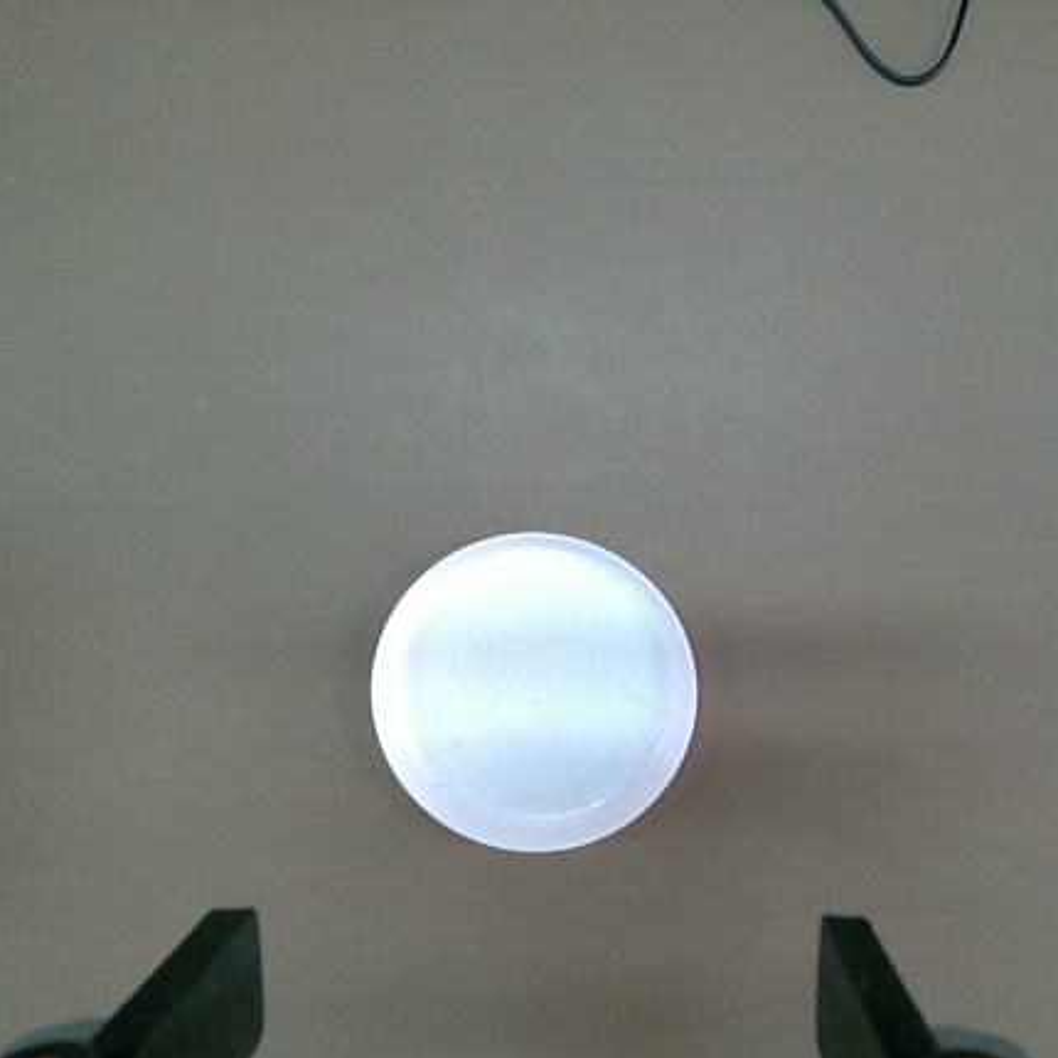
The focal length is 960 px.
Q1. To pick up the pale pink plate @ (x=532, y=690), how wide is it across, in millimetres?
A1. For the pale pink plate @ (x=532, y=690), the width is 185 mm.

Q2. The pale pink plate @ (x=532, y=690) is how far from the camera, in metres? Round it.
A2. The range from the camera to the pale pink plate @ (x=532, y=690) is 0.56 m.

